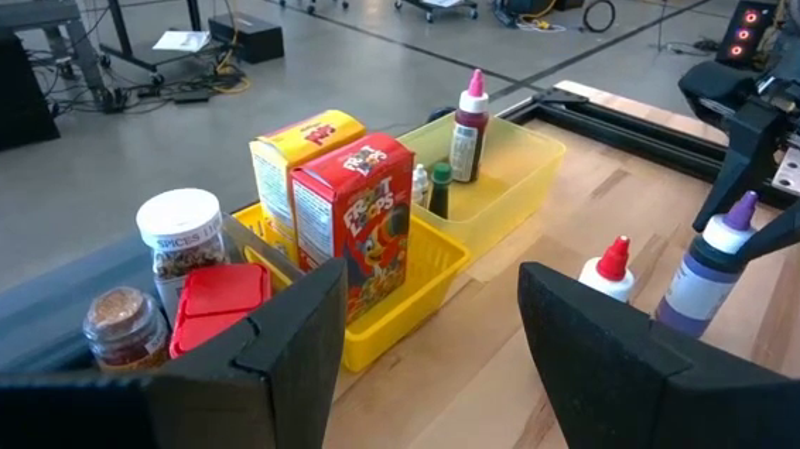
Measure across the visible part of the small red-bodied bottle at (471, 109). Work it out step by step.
Actual size ≈ 11.6 cm
Edges: (464, 182), (476, 69)
Size in pixels = √((476 - 464)² + (182 - 69)²) = 114 px
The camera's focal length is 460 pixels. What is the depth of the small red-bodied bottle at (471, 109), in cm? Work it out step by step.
Depth = focal length × actual size / size in pixels = 460 × 11.6 / 114 = 46.8 cm
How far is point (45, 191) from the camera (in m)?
1.876
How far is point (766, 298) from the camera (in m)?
0.375
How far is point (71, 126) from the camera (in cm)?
233.0
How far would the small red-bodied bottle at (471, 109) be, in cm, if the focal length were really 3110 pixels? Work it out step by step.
Depth = focal length × actual size / size in pixels = 3110 × 11.6 / 114 = 316.5 cm
